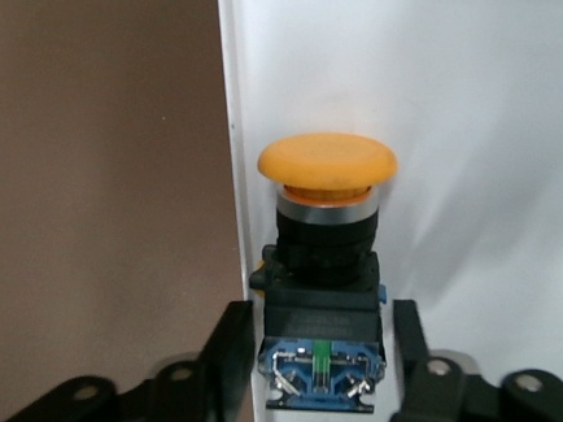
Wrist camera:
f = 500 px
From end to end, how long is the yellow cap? 3.8 centimetres.
